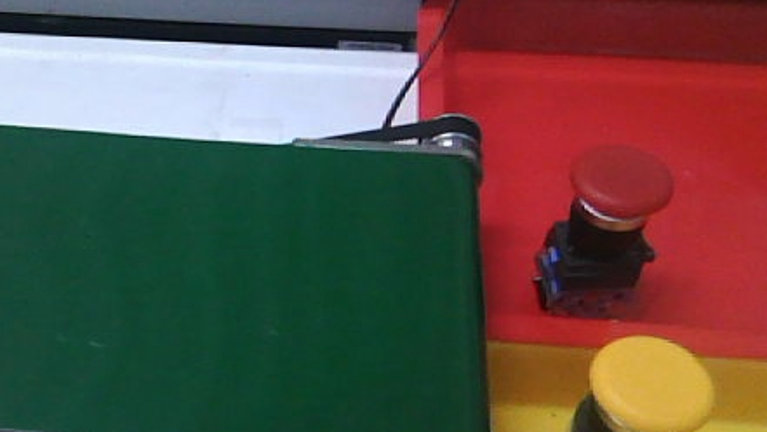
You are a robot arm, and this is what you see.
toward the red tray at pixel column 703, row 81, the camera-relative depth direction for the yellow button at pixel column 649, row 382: farther
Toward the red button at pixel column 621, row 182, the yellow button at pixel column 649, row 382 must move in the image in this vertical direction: up.
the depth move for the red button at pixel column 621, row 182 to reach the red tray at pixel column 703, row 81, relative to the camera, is farther
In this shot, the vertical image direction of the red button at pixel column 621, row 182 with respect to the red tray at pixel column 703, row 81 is down.
